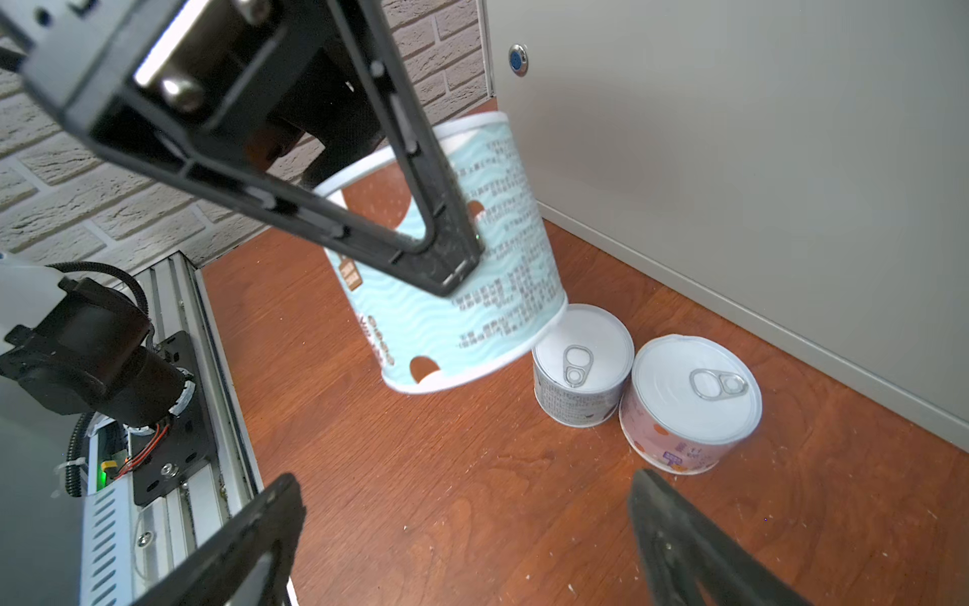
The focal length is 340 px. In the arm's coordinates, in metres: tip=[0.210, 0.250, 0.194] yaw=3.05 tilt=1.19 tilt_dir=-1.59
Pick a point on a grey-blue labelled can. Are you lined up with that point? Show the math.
Grey-blue labelled can: at (582, 361)
Where the gripper would land, going straight down: (514, 563)
Offset right in the picture ≈ 0.066 m
Offset up in the picture ≈ 0.108 m
Picture right, in the arm's axes = (cos(yaw), sin(yaw)) = (cos(3.05), sin(3.05)) = (-0.996, 0.091)
Picture up, in the arm's axes = (-sin(yaw), cos(yaw)) = (-0.091, -0.996)
Move = offset right * picture right + offset up * picture up = 0.066 * (-0.996, 0.091) + 0.108 * (-0.091, -0.996) = (-0.076, -0.102) m
Target = tip + move = (0.210, 0.250) + (-0.076, -0.102) = (0.134, 0.148) m
Distance to move = sqrt((-0.076)^2 + (-0.102)^2) = 0.127 m
Lined up (within 0.02 m)? 0.127 >= 0.02, so no
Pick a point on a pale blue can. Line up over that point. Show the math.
Pale blue can: at (472, 293)
Where the gripper would land, going straight down: (514, 563)
Offset right in the picture ≈ 0.010 m (measured parallel to the ground, though from here the point appears left of the landing spot)
Offset up in the picture ≈ 0.037 m
Picture right, in the arm's axes = (cos(yaw), sin(yaw)) = (cos(3.05), sin(3.05)) = (-0.996, 0.091)
Picture up, in the arm's axes = (-sin(yaw), cos(yaw)) = (-0.091, -0.996)
Move = offset right * picture right + offset up * picture up = 0.010 * (-0.996, 0.091) + 0.037 * (-0.091, -0.996) = (-0.013, -0.036) m
Target = tip + move = (0.210, 0.250) + (-0.013, -0.036) = (0.197, 0.214) m
Distance to move = sqrt((-0.013)^2 + (-0.036)^2) = 0.038 m
Lined up already (within 0.02 m)? 0.038 >= 0.02, so no
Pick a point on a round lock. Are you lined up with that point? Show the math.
Round lock: at (518, 61)
Where the gripper would land, going straight down: (514, 563)
Offset right in the picture ≈ 0.057 m
Offset up in the picture ≈ 0.372 m
Picture right, in the arm's axes = (cos(yaw), sin(yaw)) = (cos(3.05), sin(3.05)) = (-0.996, 0.091)
Picture up, in the arm's axes = (-sin(yaw), cos(yaw)) = (-0.091, -0.996)
Move = offset right * picture right + offset up * picture up = 0.057 * (-0.996, 0.091) + 0.372 * (-0.091, -0.996) = (-0.091, -0.365) m
Target = tip + move = (0.210, 0.250) + (-0.091, -0.365) = (0.119, -0.115) m
Distance to move = sqrt((-0.091)^2 + (-0.365)^2) = 0.376 m
Lined up (within 0.02 m)? 0.376 >= 0.02, so no
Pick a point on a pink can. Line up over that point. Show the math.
Pink can: at (692, 399)
Where the gripper would land, going straight down: (514, 563)
Offset right in the picture ≈ 0.130 m
Offset up in the picture ≈ 0.073 m
Picture right, in the arm's axes = (cos(yaw), sin(yaw)) = (cos(3.05), sin(3.05)) = (-0.996, 0.091)
Picture up, in the arm's axes = (-sin(yaw), cos(yaw)) = (-0.091, -0.996)
Move = offset right * picture right + offset up * picture up = 0.130 * (-0.996, 0.091) + 0.073 * (-0.091, -0.996) = (-0.136, -0.061) m
Target = tip + move = (0.210, 0.250) + (-0.136, -0.061) = (0.074, 0.189) m
Distance to move = sqrt((-0.136)^2 + (-0.061)^2) = 0.149 m
Lined up already (within 0.02 m)? 0.149 >= 0.02, so no
